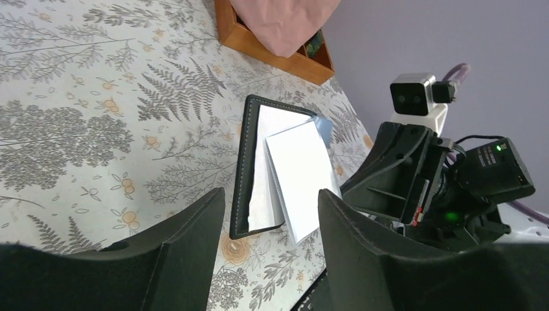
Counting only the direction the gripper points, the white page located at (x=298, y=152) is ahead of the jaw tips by six centimetres.
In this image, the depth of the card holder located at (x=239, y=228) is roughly twenty centimetres.
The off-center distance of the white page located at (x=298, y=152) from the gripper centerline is two centimetres to the right.
